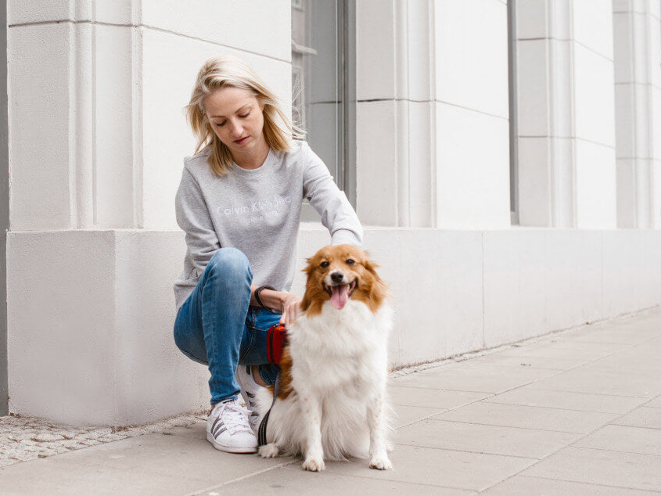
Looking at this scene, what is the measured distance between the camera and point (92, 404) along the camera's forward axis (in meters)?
4.53

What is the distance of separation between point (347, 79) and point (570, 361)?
279 centimetres

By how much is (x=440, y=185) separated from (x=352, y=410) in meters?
3.83

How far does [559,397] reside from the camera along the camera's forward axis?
551cm

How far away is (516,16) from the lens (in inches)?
386

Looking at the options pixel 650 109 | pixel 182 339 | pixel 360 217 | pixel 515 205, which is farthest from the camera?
pixel 650 109

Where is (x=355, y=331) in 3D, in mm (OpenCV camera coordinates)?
(96, 320, 3577)

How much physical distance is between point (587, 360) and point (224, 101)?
13.9 ft

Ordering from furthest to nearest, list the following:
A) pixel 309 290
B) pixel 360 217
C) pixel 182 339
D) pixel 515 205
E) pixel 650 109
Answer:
pixel 650 109
pixel 515 205
pixel 360 217
pixel 182 339
pixel 309 290

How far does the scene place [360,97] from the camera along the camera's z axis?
7.30 metres

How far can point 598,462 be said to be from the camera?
12.8 feet

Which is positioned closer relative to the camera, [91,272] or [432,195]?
[91,272]

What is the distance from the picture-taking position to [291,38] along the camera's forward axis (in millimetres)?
6505

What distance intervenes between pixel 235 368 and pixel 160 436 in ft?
1.93

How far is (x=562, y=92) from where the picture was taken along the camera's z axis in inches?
385

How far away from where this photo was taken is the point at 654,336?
8.75 metres

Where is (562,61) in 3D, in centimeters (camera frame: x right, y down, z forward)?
(246, -198, 984)

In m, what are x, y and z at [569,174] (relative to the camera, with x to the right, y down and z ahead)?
(2.53, -0.77, 9.83)

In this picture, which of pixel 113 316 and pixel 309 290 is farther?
pixel 113 316

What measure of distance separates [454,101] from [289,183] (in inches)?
142

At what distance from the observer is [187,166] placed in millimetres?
4214

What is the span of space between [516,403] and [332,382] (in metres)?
2.02

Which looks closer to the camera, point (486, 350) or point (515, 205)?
point (486, 350)
